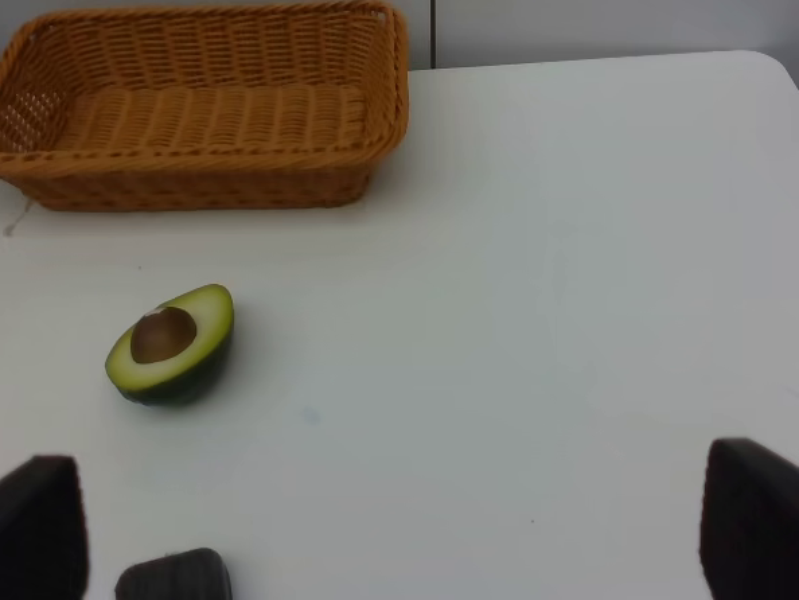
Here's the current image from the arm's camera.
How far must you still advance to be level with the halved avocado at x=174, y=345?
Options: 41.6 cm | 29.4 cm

29.4 cm

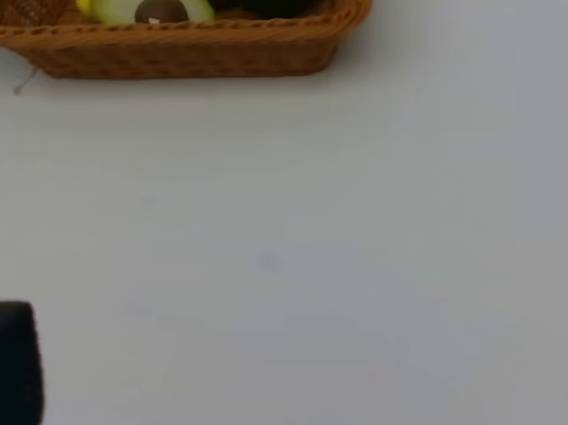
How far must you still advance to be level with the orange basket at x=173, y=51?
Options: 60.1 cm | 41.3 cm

41.3 cm

